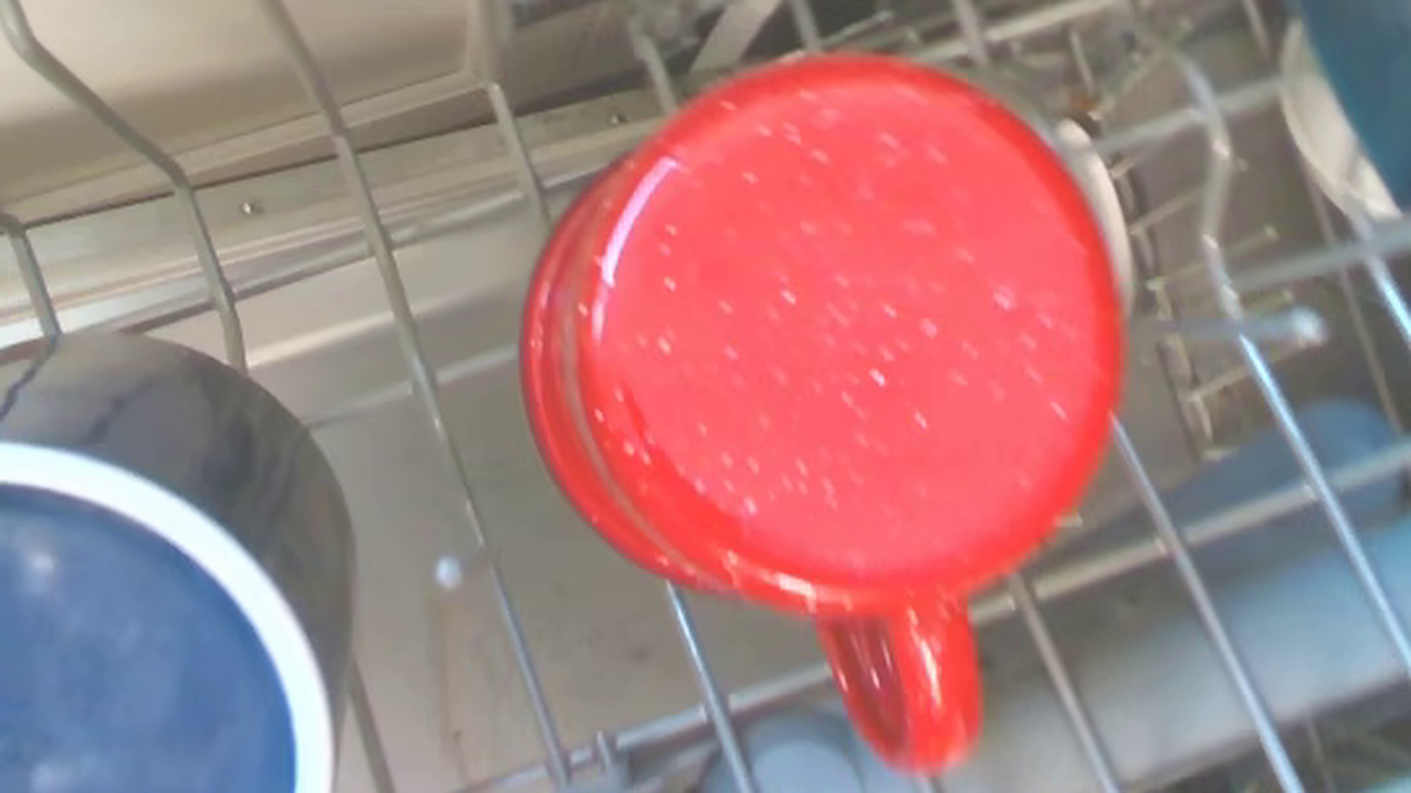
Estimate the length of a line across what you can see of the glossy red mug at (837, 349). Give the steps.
Real size: about 8.1 cm
Edges: (612, 173), (1054, 518)
Size in pixels = sqrt((1054 - 612)^2 + (518 - 173)^2) = 561 px
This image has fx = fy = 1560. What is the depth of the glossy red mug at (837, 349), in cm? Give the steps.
Distance = focal length * real size / size in pixels = 1560 * 8.1 / 561 = 22.5 cm
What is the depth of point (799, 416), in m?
0.222
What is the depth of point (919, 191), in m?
0.224
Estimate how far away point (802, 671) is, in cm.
30.7
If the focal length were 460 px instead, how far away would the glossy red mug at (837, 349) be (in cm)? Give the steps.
Distance = focal length * real size / size in pixels = 460 * 8.1 / 561 = 6.6 cm
